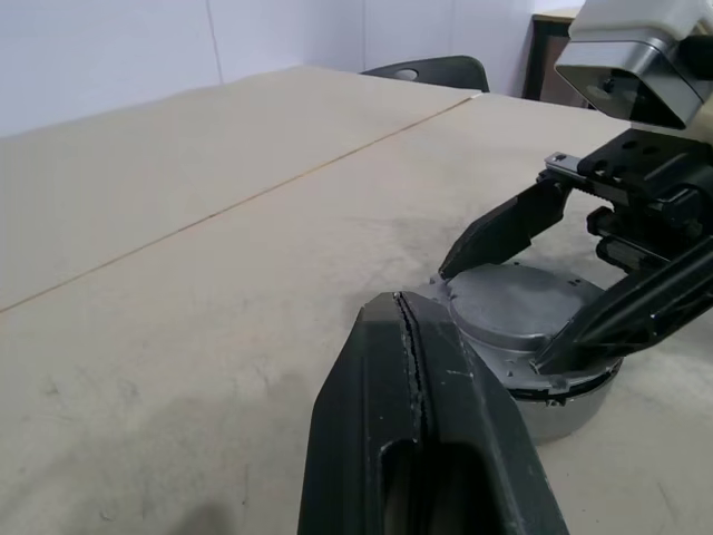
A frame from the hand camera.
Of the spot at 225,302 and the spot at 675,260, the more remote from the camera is the spot at 225,302.
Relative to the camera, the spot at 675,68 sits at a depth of 14 centimetres.
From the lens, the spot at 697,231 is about 15 centimetres away.
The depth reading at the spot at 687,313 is 14 centimetres.
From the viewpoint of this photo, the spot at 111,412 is 20 centimetres away.
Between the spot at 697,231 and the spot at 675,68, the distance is 6 centimetres.
